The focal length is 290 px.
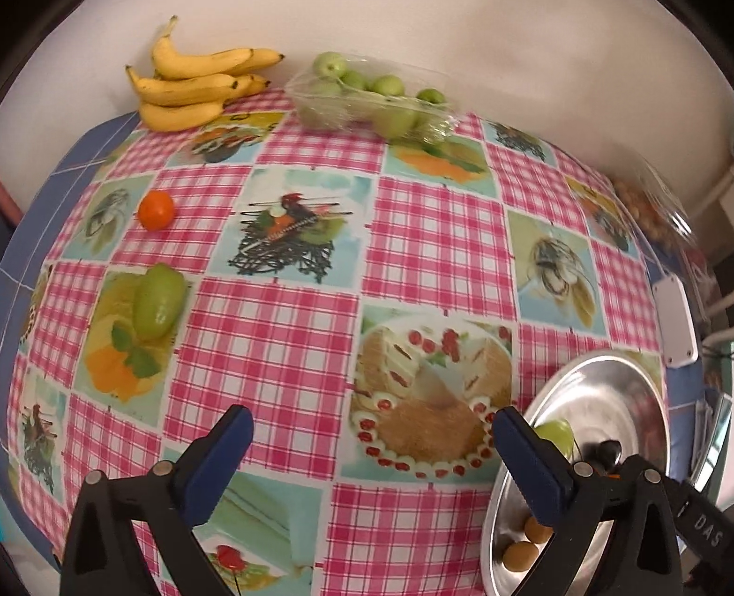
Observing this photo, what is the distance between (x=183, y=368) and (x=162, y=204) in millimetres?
143

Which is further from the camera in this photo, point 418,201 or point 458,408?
point 418,201

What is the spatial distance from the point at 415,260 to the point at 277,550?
0.229 meters

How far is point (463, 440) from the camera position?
0.164 meters

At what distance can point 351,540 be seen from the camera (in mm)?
131

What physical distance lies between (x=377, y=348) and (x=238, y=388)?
0.314ft

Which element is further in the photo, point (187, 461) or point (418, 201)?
point (418, 201)

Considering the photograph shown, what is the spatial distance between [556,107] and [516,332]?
14.56 inches

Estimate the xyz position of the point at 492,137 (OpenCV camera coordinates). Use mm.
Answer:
(164, -217, 314)

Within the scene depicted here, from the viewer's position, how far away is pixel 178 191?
0.232m

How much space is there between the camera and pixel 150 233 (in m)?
0.212

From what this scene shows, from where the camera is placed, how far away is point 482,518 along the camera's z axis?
0.140 meters

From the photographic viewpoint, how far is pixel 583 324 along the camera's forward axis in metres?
0.209

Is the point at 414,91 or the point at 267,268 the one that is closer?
the point at 267,268

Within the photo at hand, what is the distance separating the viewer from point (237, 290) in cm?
19.4

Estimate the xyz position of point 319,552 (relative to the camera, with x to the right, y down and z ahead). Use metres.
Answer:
(-0.030, 0.157, 0.125)

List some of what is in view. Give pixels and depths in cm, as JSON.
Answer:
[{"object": "long green fruit", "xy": [156, 300], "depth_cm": 15.6}, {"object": "lone tangerine", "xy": [156, 209], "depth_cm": 19.2}]

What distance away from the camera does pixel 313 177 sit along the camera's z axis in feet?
0.799
